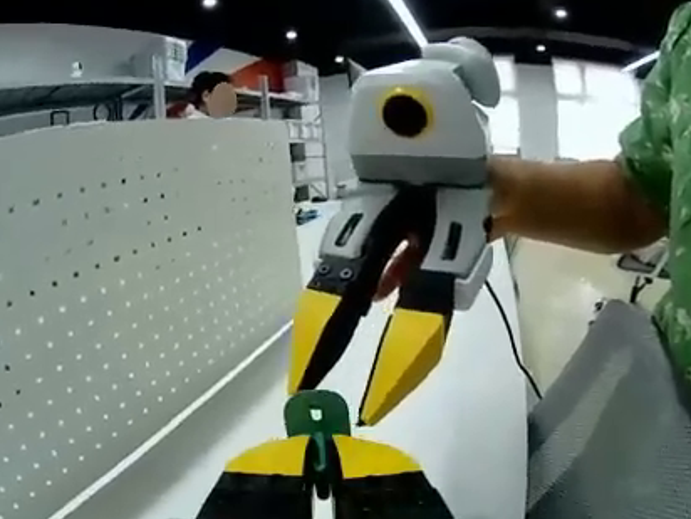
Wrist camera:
point <12, 219> distance from lens - 0.197m
farther item, point <257, 165> vs point <493, 492> - point <257, 165>
measured distance point <49, 296> to point <389, 326> - 0.299m
closest to lens, point <290, 461> or point <83, 47> - point <290, 461>
